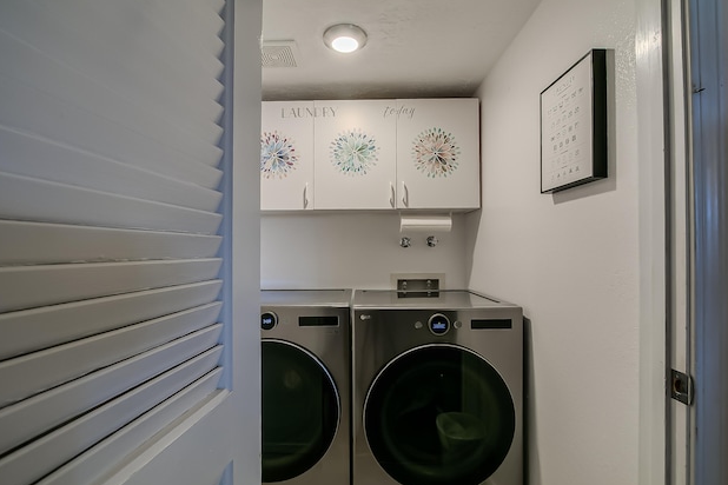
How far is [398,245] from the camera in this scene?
213cm

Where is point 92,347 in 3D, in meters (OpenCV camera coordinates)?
(-0.28, 0.11, 0.34)

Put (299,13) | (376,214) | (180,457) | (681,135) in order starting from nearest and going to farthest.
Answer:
(180,457), (681,135), (299,13), (376,214)

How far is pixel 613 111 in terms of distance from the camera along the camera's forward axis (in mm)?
886

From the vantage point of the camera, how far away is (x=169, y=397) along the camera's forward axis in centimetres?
44

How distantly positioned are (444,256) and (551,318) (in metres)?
0.97

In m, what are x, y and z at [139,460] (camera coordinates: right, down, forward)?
(-0.26, 0.25, 0.37)

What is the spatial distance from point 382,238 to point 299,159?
714mm

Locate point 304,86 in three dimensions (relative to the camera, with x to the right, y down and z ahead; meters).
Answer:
(-0.33, -0.87, 1.83)

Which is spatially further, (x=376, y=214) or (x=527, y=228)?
(x=376, y=214)

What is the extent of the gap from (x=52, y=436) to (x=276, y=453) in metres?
1.40

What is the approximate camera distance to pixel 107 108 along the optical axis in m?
0.35

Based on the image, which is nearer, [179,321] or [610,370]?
[179,321]

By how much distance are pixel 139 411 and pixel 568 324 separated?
3.82ft

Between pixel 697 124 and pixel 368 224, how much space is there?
162 cm

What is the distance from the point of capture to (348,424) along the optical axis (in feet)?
4.76

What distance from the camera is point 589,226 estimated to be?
0.97m

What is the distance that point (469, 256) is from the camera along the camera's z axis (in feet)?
6.79

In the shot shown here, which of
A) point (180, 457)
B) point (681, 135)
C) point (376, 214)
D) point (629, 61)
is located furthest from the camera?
point (376, 214)

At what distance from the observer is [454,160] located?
1.83 m

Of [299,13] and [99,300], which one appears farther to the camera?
[299,13]

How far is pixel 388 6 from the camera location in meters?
1.24

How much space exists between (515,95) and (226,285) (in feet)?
4.71
